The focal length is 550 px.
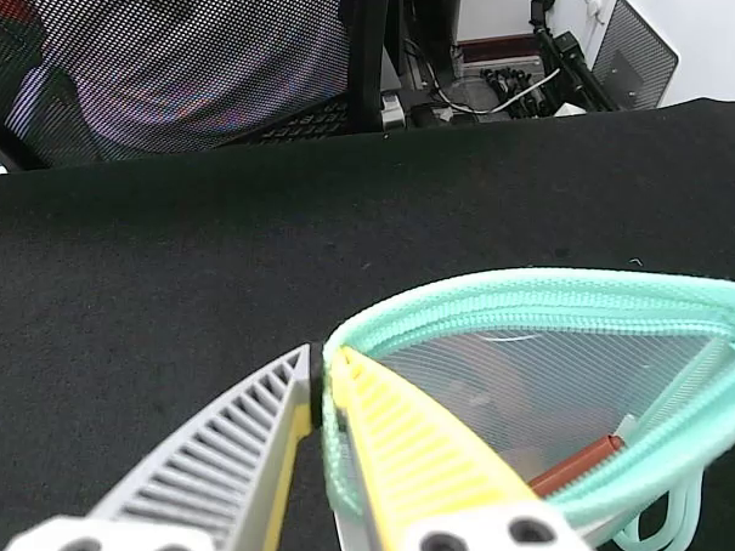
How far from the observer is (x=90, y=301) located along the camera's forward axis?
41.6 centimetres

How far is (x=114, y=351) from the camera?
0.389 metres

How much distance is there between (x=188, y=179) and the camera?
0.465 m

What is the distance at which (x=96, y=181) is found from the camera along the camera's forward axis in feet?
1.573

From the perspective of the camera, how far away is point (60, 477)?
347mm

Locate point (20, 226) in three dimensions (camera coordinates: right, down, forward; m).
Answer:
(-0.296, -0.042, 0.467)

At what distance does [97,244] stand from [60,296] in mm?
50

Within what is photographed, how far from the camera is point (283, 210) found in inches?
17.08

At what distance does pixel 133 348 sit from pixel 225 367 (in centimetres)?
7.4

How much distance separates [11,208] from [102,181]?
0.087 meters

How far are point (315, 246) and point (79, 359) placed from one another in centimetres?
18.7

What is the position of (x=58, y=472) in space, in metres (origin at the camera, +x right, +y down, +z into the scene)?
(-0.198, 0.127, 0.348)

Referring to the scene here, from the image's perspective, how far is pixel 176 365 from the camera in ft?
1.232

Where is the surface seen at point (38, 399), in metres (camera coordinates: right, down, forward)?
(-0.229, 0.087, 0.379)

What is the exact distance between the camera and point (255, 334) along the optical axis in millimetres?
378

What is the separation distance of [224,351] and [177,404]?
0.045m

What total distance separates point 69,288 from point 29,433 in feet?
0.371

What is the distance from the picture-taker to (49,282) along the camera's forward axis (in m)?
0.429
